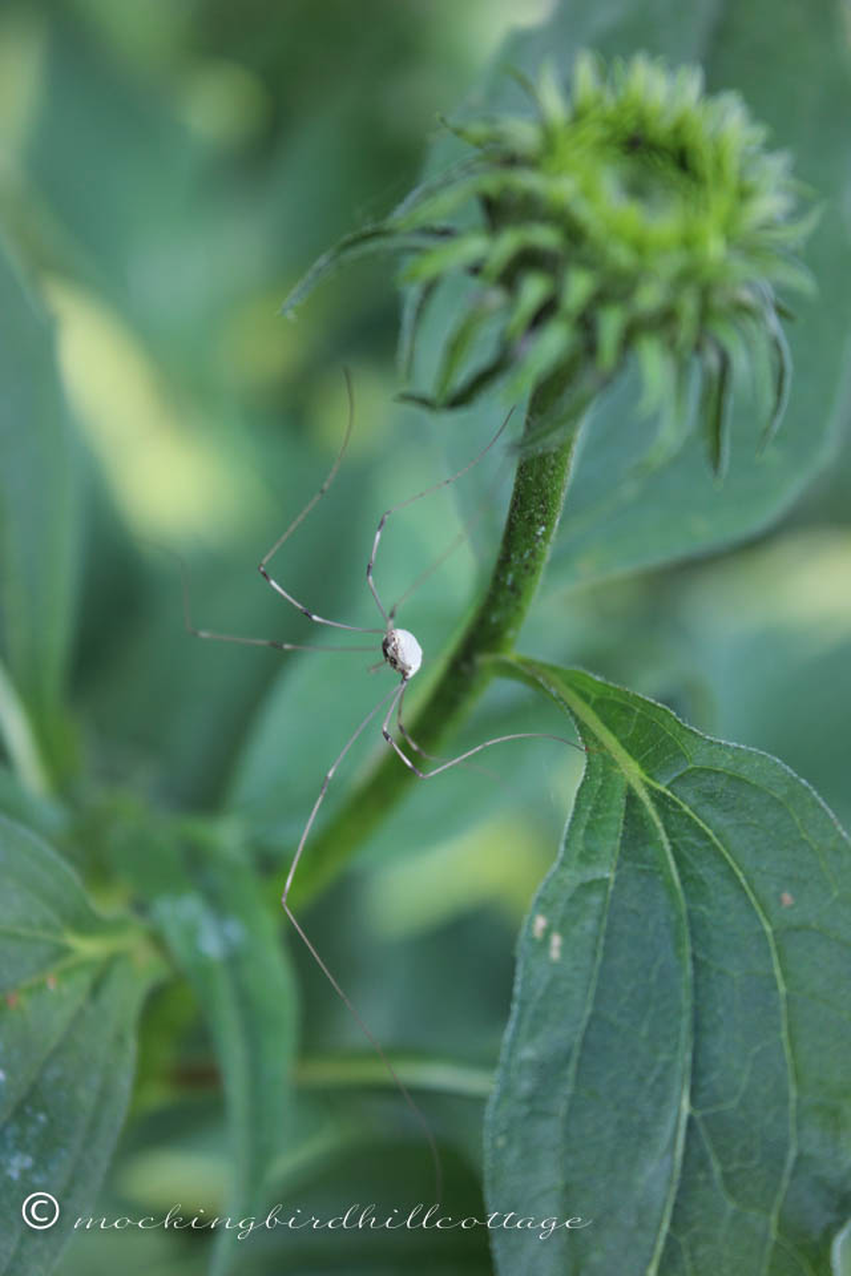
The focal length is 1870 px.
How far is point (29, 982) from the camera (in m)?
0.18
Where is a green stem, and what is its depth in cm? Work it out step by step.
Pixel: (468, 649)
Endpoints: (301, 904), (576, 418)
Apparent span = sqrt((576 - 301)**2 + (904 - 418)**2) = 558 px
Actual span ~ 5.3 cm
Depth = focal length * actual span / apparent span = 1870 * 5.3 / 558 = 17.8 cm
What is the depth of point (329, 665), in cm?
24.6
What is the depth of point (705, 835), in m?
0.17
